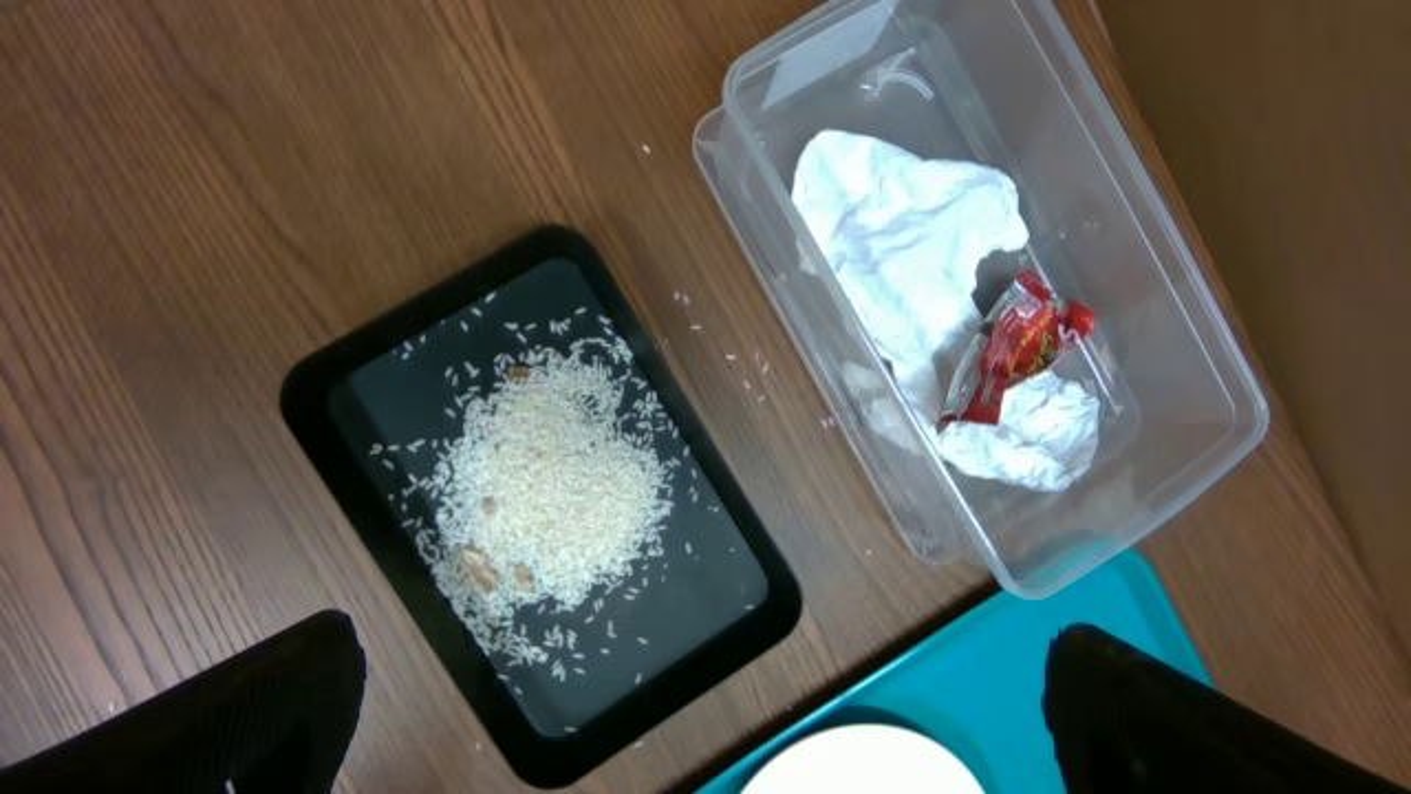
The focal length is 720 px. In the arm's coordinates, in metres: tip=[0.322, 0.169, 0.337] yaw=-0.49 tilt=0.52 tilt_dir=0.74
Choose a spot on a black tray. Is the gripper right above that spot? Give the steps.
Black tray: at (364, 398)
Spot straight below the gripper: (596, 474)
Gap right in the picture ~ -0.132 m
Gap up in the picture ~ 0.044 m
Picture right, in the arm's axes = (cos(yaw), sin(yaw)) = (cos(-0.49), sin(-0.49)) = (0.882, -0.471)
Picture up, in the arm's axes = (-sin(yaw), cos(yaw)) = (0.471, 0.882)
Move = gap right * picture right + gap up * picture up = -0.132 * (0.882, -0.471) + 0.044 * (0.471, 0.882) = (-0.096, 0.101) m
New position = tip + move = (0.322, 0.169) + (-0.096, 0.101) = (0.226, 0.270) m
Distance to move = sqrt((-0.096)**2 + 0.101**2) = 0.139 m
Lined up (within 0.02 m)? 0.139 >= 0.02, so no
